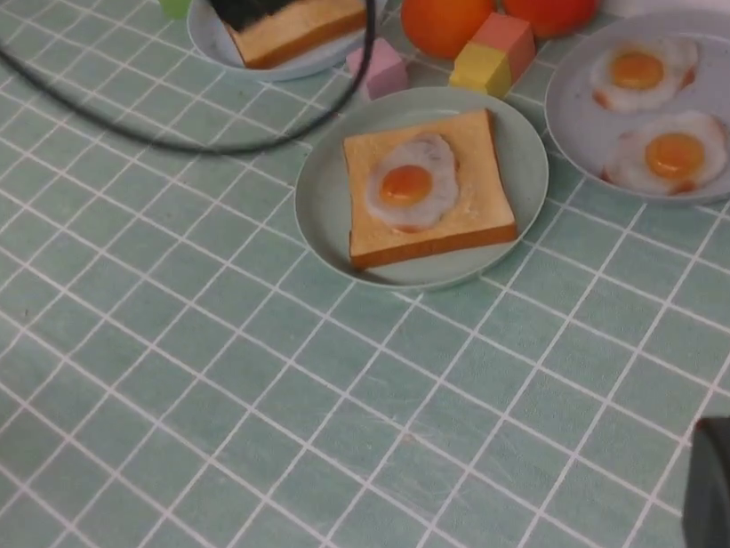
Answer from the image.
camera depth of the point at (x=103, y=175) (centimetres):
69.6
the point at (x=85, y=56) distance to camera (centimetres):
79.8
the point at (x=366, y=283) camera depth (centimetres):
54.9
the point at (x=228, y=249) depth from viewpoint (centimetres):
61.7
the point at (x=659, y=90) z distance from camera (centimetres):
58.9
